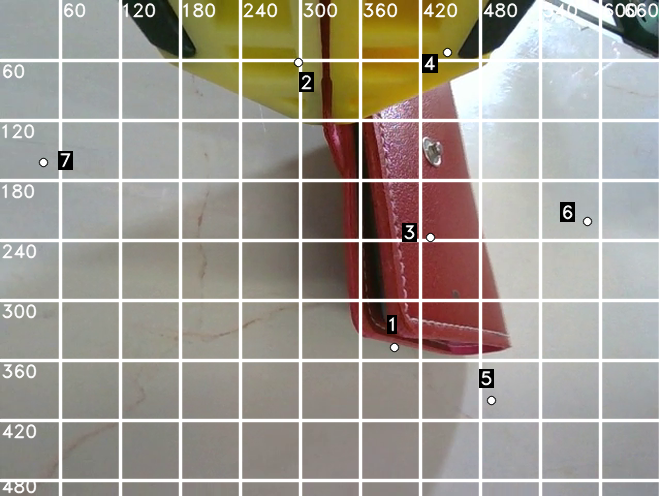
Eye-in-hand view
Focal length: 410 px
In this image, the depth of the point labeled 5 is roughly 0.14 m.
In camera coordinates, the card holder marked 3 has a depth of 0.10 m.
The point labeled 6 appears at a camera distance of 0.20 m.
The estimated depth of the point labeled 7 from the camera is 0.11 m.
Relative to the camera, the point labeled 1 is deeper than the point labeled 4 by 0.07 m.
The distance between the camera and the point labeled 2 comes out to 0.07 m.
